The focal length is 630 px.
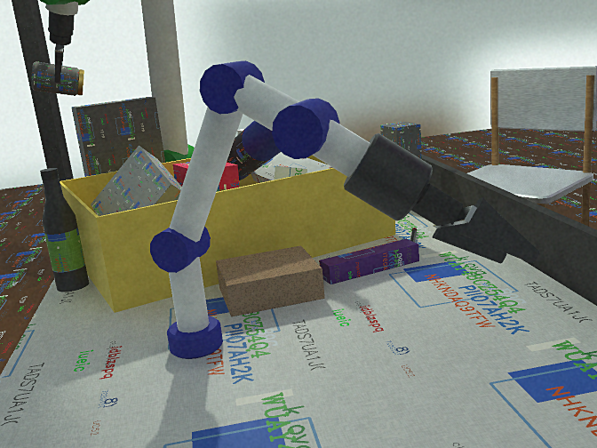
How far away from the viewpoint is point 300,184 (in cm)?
119.8

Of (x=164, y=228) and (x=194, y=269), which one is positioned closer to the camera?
(x=194, y=269)

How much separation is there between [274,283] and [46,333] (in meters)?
0.377

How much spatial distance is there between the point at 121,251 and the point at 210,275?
0.170 metres

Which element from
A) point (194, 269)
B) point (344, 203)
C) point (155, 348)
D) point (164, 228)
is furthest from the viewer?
point (344, 203)

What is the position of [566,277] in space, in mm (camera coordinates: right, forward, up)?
(434, 1010, -87)

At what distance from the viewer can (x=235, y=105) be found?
749 mm

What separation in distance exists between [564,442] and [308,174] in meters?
0.695

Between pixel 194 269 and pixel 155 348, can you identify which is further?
pixel 155 348

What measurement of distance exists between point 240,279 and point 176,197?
27.1 cm

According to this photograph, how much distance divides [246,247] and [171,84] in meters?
0.693

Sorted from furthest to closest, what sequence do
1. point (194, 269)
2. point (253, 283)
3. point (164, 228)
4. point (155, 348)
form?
point (164, 228)
point (253, 283)
point (155, 348)
point (194, 269)

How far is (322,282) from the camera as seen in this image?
3.401 ft

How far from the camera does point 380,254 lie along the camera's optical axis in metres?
1.131

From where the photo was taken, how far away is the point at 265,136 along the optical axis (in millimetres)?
1287

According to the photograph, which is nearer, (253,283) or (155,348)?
(155,348)

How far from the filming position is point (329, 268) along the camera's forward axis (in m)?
1.093

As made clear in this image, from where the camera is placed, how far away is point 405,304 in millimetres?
994

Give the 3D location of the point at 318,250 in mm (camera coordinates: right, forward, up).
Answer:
(40, 1249, -52)

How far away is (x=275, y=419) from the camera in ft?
2.382

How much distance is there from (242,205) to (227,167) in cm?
17.3

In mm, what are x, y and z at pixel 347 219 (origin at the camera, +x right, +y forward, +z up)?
(100, 1268, 10)

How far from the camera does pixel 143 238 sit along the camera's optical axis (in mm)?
1071
